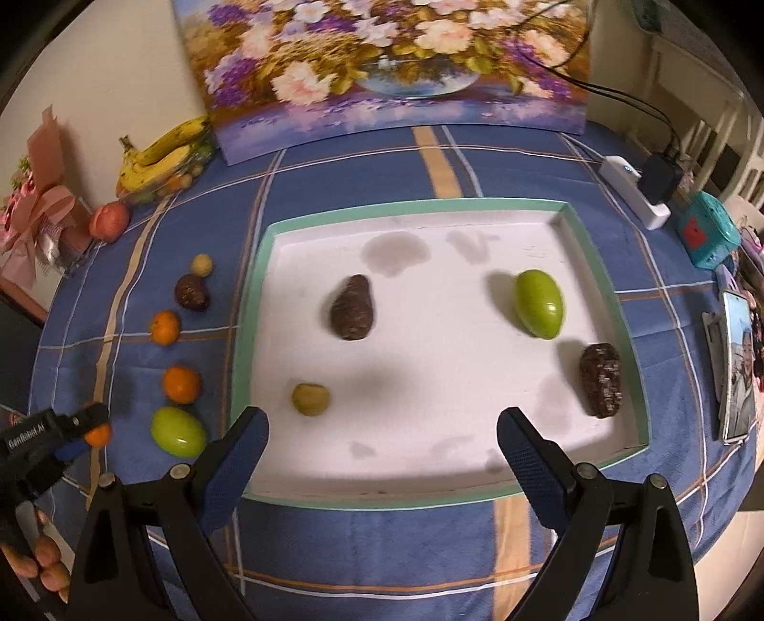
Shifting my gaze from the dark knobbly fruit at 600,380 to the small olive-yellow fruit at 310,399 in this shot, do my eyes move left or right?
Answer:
Left.
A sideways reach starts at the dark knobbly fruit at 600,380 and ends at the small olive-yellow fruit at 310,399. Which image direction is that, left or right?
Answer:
Left.
